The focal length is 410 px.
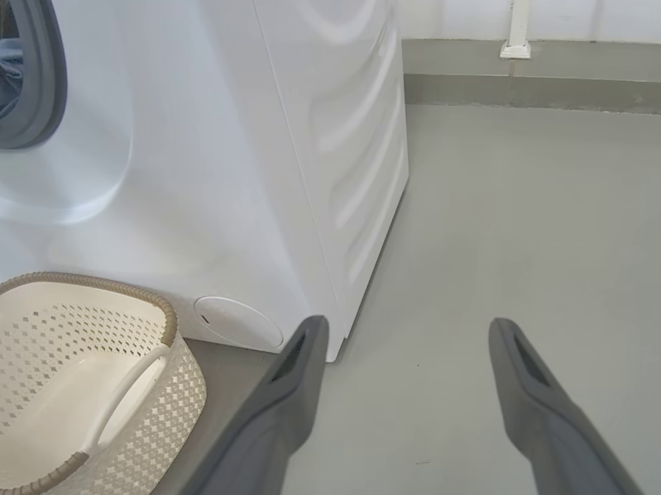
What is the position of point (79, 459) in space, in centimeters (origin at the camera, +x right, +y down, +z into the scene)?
(-19.2, 16.4, 33.2)

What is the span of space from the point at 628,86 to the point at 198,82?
90.9 cm

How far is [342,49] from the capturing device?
390 millimetres

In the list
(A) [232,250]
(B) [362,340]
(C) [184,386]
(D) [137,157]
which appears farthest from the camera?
(B) [362,340]

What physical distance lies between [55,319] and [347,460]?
15.84 inches

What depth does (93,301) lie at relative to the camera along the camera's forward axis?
1.670 ft

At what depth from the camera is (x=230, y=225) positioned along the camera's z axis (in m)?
0.346

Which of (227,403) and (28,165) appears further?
(227,403)

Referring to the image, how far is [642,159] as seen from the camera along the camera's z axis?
675 millimetres

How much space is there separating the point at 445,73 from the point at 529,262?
52.9 cm

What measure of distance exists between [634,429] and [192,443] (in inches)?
18.38

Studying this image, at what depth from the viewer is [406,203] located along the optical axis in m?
0.701

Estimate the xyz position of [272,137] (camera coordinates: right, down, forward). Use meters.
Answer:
(-0.040, -0.078, 0.301)

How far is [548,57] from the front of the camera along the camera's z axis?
2.886ft

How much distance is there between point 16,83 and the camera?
0.382 metres

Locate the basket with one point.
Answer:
(141, 386)

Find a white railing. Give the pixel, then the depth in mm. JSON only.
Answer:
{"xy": [519, 15], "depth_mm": 793}

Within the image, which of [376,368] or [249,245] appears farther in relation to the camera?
[376,368]

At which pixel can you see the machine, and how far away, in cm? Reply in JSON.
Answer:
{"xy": [238, 171], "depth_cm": 30.0}

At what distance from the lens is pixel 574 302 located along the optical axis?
0.485 metres
